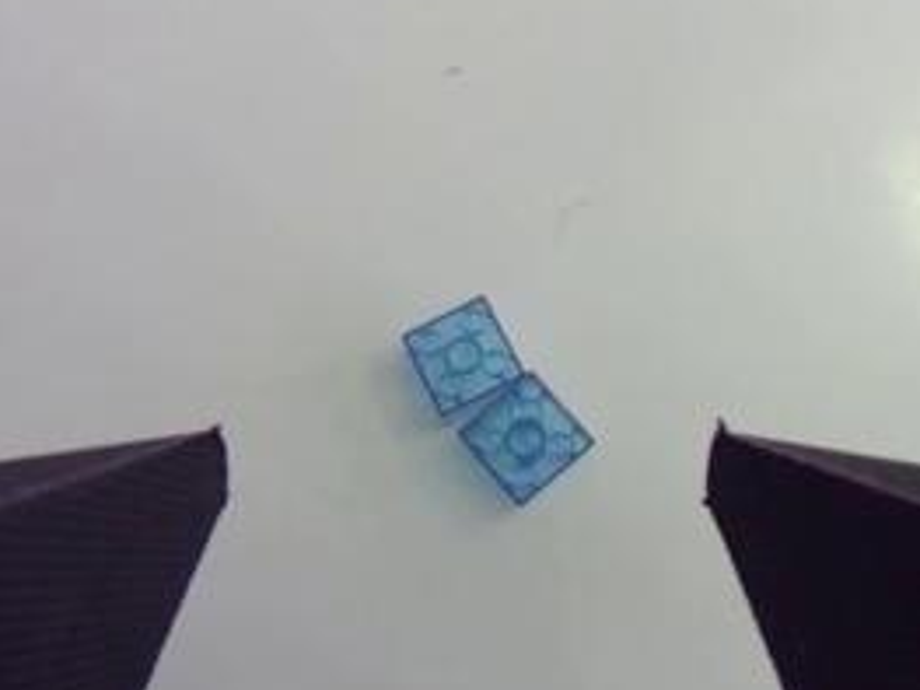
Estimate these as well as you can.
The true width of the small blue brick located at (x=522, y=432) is 30 millimeters.
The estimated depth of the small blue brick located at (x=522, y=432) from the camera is 250 millimeters.
